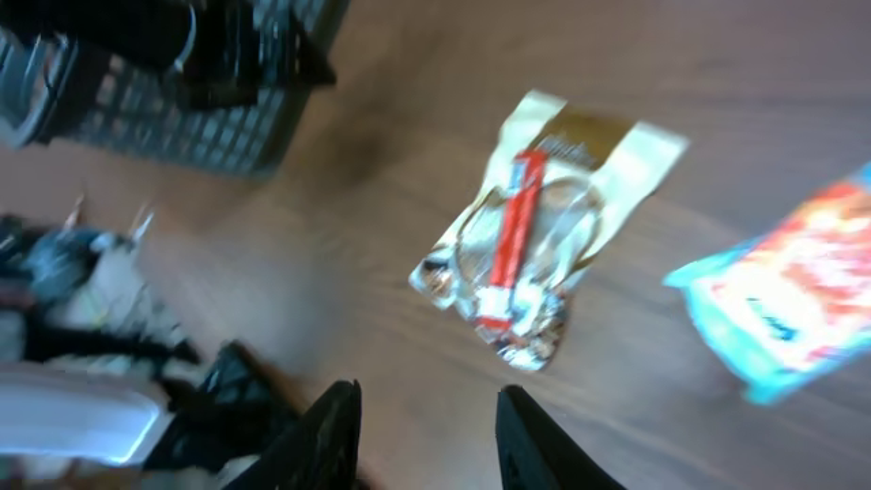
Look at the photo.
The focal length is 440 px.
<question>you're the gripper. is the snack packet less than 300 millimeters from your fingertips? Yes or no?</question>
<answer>Yes.</answer>
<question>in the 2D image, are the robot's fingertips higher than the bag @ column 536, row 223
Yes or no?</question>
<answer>No.</answer>
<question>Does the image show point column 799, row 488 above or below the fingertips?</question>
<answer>Below.</answer>
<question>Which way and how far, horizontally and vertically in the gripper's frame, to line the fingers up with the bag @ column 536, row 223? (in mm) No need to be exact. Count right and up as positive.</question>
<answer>(89, -72)</answer>
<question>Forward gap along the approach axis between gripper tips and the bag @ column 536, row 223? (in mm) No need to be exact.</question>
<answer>283</answer>
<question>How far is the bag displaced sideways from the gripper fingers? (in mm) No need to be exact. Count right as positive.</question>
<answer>89</answer>
